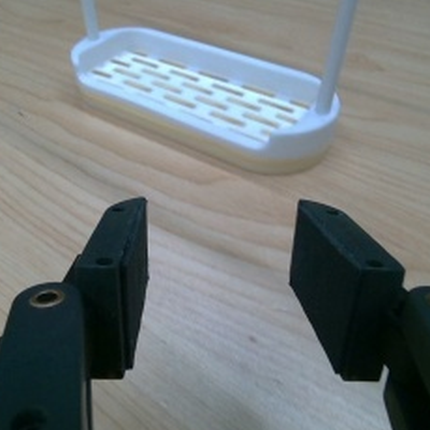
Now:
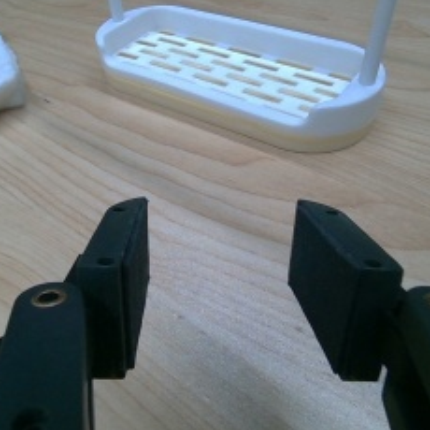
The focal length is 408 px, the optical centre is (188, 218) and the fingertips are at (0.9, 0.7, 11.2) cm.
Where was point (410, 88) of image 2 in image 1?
[363, 117]
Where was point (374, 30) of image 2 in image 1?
[330, 61]
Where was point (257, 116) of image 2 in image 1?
[222, 139]
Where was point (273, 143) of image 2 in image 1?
[237, 163]
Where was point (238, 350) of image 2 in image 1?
[195, 358]
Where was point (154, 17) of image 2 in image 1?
[129, 39]
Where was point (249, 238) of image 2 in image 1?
[210, 253]
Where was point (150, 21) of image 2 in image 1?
[125, 42]
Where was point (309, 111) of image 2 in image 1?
[270, 135]
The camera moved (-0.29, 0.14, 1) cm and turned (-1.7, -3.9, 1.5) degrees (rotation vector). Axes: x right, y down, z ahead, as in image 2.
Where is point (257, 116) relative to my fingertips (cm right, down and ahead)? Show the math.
Match in image 1: (222, 139)
Lens distortion: small, but the shift is too small to rely on once the turn is undone
Depth by eye ≈ 19.4 cm
Right of the camera = (x − centre x) × depth ÷ focal length = (257 − 188) × 19.4 ÷ 408 = 3.3 cm
Down from the camera = (y − centre y) × depth ÷ focal length = (116 − 218) × 19.4 ÷ 408 = -4.8 cm
Offset = (right, down, depth) − fingertips = (3.3, -4.8, 19.4) − (0.9, 0.7, 11.2) = (2.4, -5.5, 8.2) cm
If I closed now, would that point be between the fingertips? no
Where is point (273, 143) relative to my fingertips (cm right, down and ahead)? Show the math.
Match in image 1: (237, 163)
Lens distortion: small
Without the rotation = (237, 163) rotated by (1.7, 3.9, -1.5) degrees = (264, 148)
Shift in x = 264 − 273 = -9 px, too small to triangulate
Depth by eye ≈ 19.6 cm
Right of the camera = (x − centre x) × depth ÷ focal length = (273 − 188) × 19.6 ÷ 408 = 4.1 cm
Down from the camera = (y − centre y) × depth ÷ focal length = (143 − 218) × 19.6 ÷ 408 = -3.6 cm
Offset = (right, down, depth) − fingertips = (4.1, -3.6, 19.6) − (0.9, 0.7, 11.2) = (3.2, -4.3, 8.4) cm
If I closed now, would that point be between the fingertips? no
